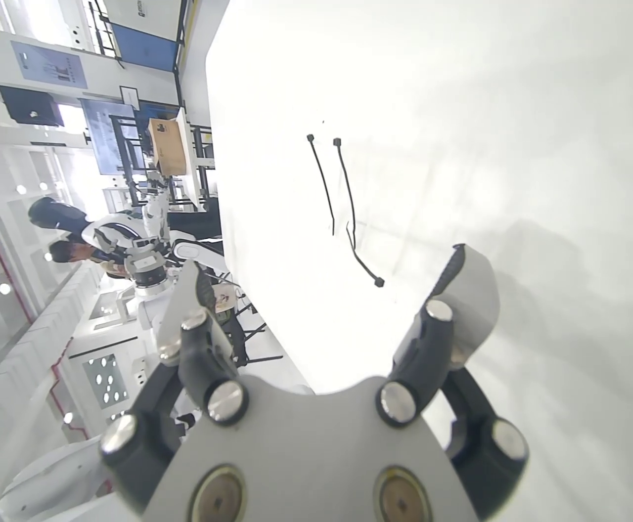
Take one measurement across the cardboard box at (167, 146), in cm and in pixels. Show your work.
Physical size ≈ 36.9 cm
Endpoints: (163, 119), (172, 175)
Size in pixels = sqrt((172 - 163)^2 + (175 - 119)^2) = 57 px
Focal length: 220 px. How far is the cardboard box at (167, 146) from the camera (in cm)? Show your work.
Depth = focal length * physical size / size in pixels = 220 * 36.9 / 57 = 142.4 cm
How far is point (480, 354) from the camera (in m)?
0.133
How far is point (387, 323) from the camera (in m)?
0.189
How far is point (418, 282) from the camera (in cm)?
15.9
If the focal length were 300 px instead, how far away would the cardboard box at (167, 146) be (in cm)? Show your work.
Depth = focal length * physical size / size in pixels = 300 * 36.9 / 57 = 194.2 cm
